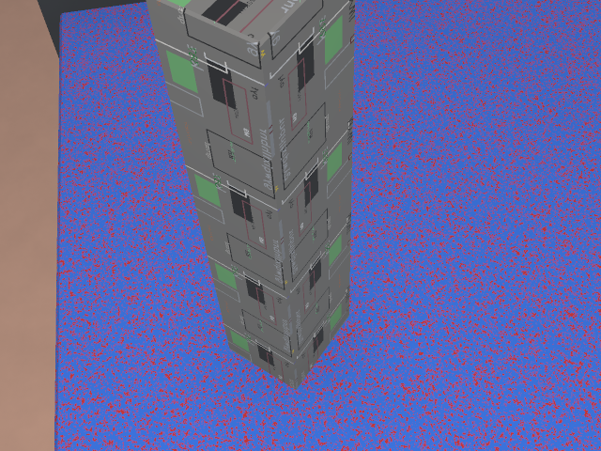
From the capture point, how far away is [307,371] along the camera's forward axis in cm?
36.6

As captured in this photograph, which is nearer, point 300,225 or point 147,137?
point 300,225

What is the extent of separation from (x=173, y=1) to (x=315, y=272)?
5.25 inches

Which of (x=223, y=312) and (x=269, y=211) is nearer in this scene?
(x=269, y=211)

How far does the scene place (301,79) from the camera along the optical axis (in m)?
0.228

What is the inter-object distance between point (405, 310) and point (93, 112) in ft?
0.693

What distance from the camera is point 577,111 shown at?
1.485 ft

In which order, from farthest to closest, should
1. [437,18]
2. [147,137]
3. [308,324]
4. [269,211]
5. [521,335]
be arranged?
1. [437,18]
2. [147,137]
3. [521,335]
4. [308,324]
5. [269,211]

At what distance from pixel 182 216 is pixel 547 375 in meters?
0.192

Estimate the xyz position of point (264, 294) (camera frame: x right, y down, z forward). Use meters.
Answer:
(-0.013, 0.026, 0.308)

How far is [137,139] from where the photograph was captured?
1.487ft

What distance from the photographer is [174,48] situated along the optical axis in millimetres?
222

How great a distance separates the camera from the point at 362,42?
1.609 ft

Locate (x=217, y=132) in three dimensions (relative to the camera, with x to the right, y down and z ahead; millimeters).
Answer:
(-24, -27, 241)

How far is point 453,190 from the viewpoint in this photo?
0.425 meters

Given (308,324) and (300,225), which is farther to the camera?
(308,324)

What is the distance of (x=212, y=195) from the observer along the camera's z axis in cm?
27.3

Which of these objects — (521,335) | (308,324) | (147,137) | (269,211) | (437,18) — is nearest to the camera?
(269,211)

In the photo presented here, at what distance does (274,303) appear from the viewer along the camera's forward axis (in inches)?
12.12

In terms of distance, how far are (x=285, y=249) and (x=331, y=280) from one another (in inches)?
2.56

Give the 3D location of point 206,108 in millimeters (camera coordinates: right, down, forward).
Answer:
(-27, -33, 235)

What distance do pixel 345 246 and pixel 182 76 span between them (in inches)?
4.83

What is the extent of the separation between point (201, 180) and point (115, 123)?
0.208m
